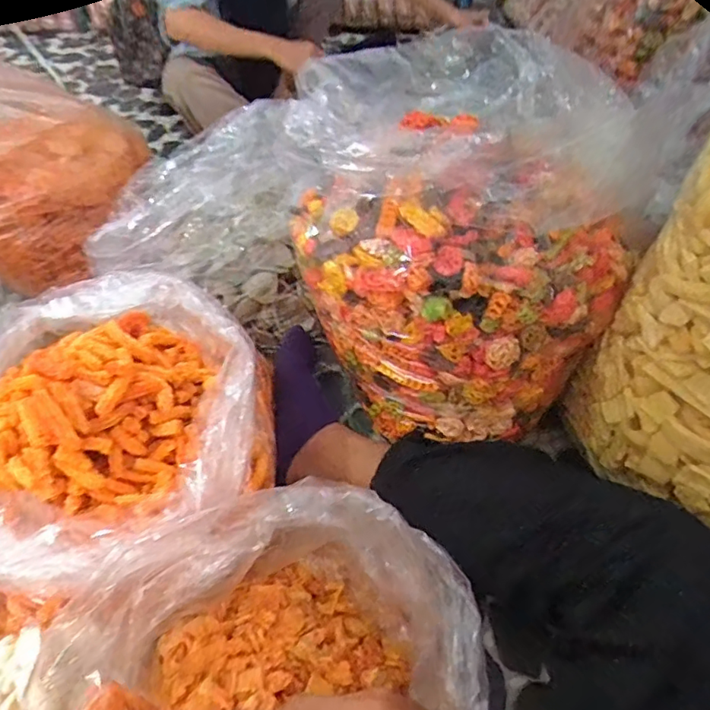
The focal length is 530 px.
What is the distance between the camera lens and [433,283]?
0.517 meters

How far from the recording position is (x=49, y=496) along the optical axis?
50.8 centimetres

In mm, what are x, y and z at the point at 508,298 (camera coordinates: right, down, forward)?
(155, -57, 534)

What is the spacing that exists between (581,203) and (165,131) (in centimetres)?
120.4

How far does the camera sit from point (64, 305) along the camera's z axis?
65.7 cm

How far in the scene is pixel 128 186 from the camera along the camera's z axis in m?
0.871

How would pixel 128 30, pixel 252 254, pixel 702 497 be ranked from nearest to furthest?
pixel 702 497, pixel 252 254, pixel 128 30

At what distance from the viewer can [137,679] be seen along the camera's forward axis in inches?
19.47

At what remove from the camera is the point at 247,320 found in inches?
32.73

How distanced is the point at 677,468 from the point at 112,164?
912 mm

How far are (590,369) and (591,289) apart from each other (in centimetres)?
13.5

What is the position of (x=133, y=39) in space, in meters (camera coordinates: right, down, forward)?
(-0.550, -0.785, 1.312)

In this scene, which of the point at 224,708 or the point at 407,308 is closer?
the point at 224,708

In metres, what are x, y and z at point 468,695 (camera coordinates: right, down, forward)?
(0.093, 0.277, 0.430)

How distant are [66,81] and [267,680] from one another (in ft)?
5.703

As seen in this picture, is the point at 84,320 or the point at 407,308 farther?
the point at 84,320

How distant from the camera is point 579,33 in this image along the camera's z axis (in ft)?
3.473

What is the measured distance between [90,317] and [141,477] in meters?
0.232

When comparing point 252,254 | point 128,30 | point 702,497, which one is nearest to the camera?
point 702,497

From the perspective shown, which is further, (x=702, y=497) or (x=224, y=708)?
(x=702, y=497)

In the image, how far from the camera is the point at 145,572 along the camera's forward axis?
41.7 centimetres

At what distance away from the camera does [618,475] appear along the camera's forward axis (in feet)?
2.029

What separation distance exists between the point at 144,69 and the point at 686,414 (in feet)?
4.747
